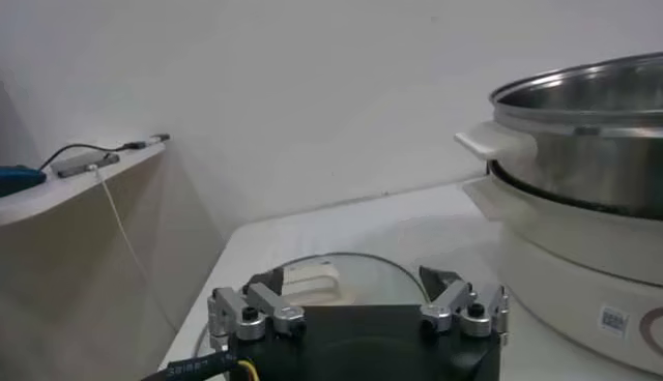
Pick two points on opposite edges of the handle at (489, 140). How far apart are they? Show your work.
Real size ≈ 7.3 cm
Endpoints: (457, 140), (535, 140)
Apparent size = 535 − 457 = 78 px
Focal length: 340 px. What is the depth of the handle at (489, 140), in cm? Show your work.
Depth = focal length × real size ÷ apparent size = 340 × 7.3 ÷ 78 = 31.8 cm
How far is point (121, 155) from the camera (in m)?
0.575
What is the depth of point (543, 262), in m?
0.315
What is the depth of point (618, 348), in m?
0.278
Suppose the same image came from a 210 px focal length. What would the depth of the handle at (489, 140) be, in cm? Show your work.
Depth = focal length × real size ÷ apparent size = 210 × 7.3 ÷ 78 = 19.7 cm
